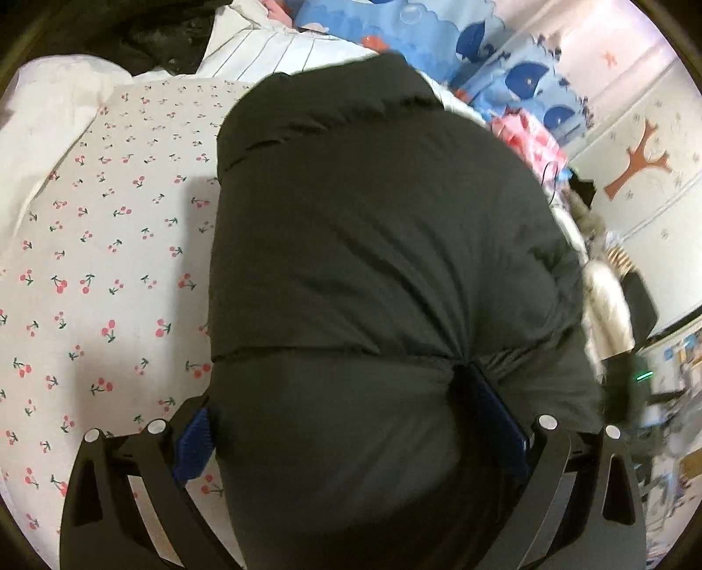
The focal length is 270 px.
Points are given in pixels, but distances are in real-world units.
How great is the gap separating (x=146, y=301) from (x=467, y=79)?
1.18 metres

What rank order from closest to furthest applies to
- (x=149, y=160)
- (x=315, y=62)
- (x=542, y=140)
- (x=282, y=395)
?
(x=282, y=395) → (x=149, y=160) → (x=315, y=62) → (x=542, y=140)

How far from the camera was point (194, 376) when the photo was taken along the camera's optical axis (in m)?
0.16

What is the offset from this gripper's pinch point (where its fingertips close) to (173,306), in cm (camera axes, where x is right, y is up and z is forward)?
(-13.3, 2.5, 4.0)

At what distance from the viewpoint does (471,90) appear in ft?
2.27

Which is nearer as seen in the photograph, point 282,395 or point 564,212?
point 282,395

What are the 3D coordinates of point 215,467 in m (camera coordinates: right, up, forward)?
(-0.089, -0.113, 0.132)

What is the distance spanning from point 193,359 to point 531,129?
1.20 metres

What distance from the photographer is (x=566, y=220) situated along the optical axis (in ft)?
2.39

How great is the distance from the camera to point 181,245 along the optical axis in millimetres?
192

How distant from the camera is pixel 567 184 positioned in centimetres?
78.0

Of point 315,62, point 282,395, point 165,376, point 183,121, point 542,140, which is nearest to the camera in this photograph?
point 282,395

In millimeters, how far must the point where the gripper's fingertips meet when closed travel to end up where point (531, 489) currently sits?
101

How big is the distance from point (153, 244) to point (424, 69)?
1005mm

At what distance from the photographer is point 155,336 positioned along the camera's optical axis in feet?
0.51

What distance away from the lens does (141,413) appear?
0.12 m

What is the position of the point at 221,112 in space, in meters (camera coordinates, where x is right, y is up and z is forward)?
(-0.181, 0.253, 0.282)

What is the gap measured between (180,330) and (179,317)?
1.1 centimetres

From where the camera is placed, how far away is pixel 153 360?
146 millimetres

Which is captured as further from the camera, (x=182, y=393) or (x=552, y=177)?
(x=552, y=177)

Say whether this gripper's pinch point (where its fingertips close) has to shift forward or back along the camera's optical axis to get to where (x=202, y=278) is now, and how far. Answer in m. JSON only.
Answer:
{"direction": "forward", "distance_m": 0.061}

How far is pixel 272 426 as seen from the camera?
0.249ft

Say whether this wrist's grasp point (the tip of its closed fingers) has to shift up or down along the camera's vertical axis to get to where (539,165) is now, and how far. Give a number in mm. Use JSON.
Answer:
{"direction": "up", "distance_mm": 481}

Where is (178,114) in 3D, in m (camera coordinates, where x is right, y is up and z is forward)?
(-0.228, 0.237, 0.241)

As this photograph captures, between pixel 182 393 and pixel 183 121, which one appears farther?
pixel 183 121

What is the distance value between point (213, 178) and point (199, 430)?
0.818ft

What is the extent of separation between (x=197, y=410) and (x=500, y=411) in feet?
0.34
